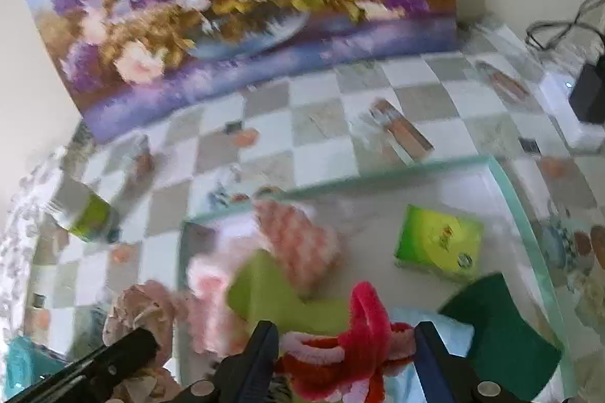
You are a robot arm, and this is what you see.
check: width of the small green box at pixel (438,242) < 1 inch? No
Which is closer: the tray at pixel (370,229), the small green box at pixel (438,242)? Pretty sure it's the small green box.
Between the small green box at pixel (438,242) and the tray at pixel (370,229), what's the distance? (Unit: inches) About 2.4 inches apart.
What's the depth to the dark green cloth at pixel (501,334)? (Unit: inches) It's about 7.5 inches away.
